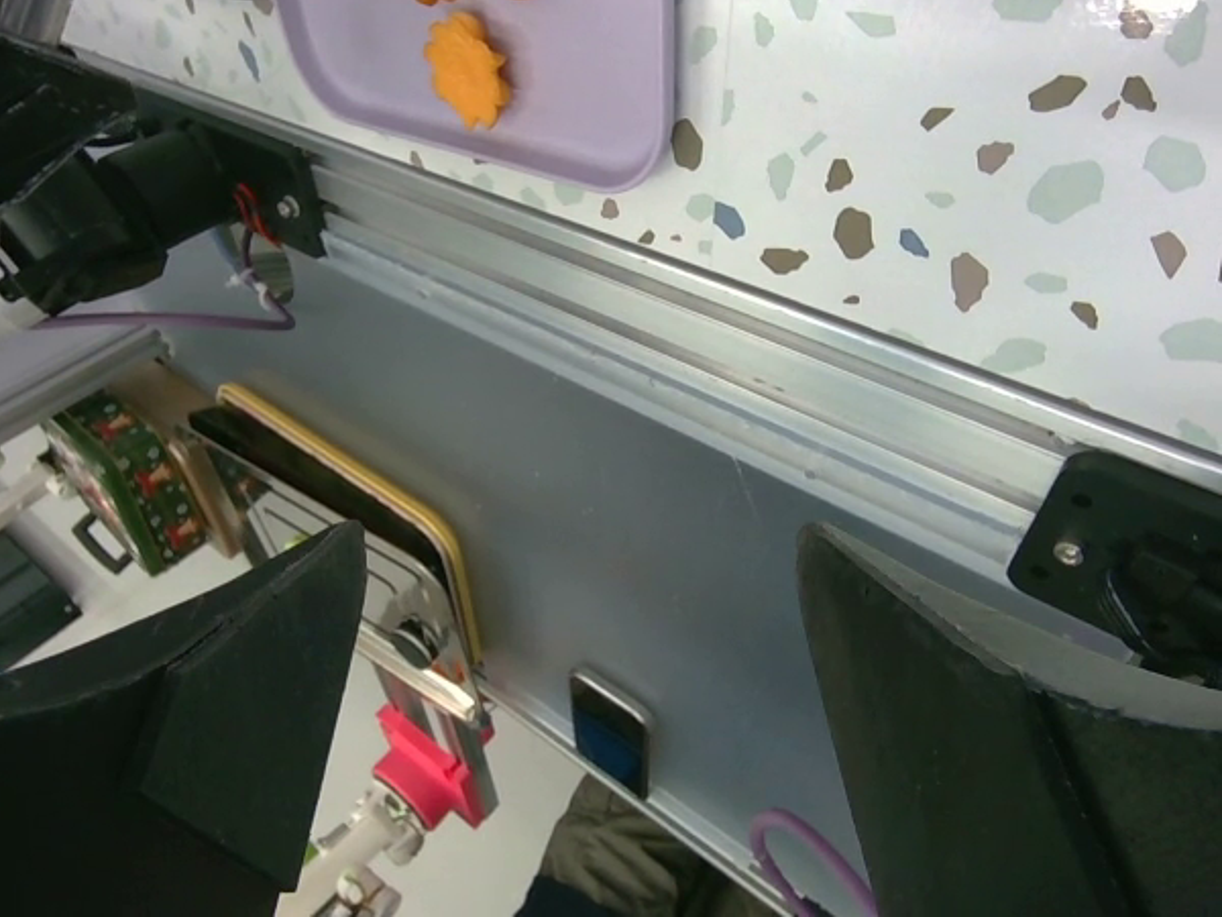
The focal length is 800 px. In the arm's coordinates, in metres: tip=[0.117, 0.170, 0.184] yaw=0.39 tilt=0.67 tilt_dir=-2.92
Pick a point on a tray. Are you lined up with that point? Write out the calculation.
Tray: at (585, 45)
Going straight down, the gripper lands at: (932, 187)
Offset right in the image ≈ -0.134 m
Offset up in the image ≈ 0.016 m
Image right, in the arm's axes = (cos(yaw), sin(yaw)) = (cos(0.39), sin(0.39)) = (0.925, 0.380)
Image up, in the arm's axes = (-sin(yaw), cos(yaw)) = (-0.380, 0.925)
Move = offset right * image right + offset up * image up = -0.134 * (0.925, 0.380) + 0.016 * (-0.380, 0.925) = (-0.130, -0.036) m
Target = tip + move = (0.117, 0.170) + (-0.130, -0.036) = (-0.013, 0.134) m
Length of the move = sqrt((-0.130)^2 + (-0.036)^2) = 0.135 m
Lined up (within 0.02 m)? 0.135 >= 0.02, so no
